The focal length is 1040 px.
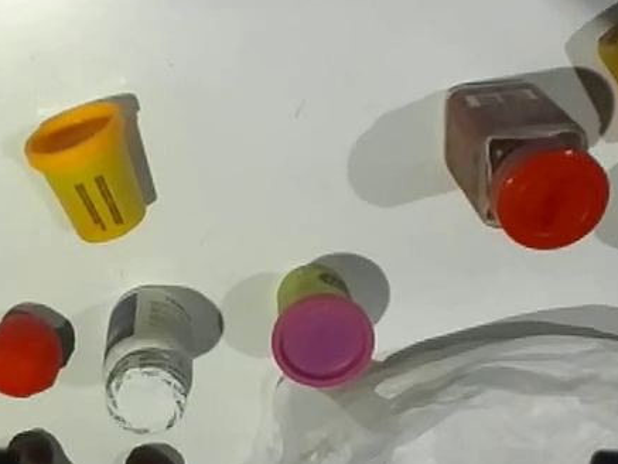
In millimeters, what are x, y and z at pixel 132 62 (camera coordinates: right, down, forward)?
(-88, -84, 518)

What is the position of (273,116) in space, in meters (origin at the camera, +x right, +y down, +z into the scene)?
(-0.019, -0.058, 0.538)

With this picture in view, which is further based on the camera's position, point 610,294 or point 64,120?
point 610,294

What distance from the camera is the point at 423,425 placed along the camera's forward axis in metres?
0.563

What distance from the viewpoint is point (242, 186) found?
0.552 metres

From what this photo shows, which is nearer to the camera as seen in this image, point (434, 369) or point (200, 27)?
point (200, 27)

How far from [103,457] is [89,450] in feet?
0.034

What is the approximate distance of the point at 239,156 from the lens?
21.47 inches

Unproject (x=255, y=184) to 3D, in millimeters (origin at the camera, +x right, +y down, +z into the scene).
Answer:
(-29, -25, 552)

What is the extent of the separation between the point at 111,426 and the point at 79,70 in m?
0.214

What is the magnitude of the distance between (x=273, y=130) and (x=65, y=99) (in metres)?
0.107

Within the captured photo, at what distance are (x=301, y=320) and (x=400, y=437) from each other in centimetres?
8.8

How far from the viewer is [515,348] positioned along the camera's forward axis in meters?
0.596

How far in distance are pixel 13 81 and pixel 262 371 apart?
0.215 m

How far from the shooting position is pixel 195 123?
1.757 ft

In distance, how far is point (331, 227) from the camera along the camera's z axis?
0.566 meters

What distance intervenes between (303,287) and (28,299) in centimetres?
15.3

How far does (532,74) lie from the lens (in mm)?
543

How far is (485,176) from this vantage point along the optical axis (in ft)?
1.576

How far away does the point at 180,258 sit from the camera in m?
0.566
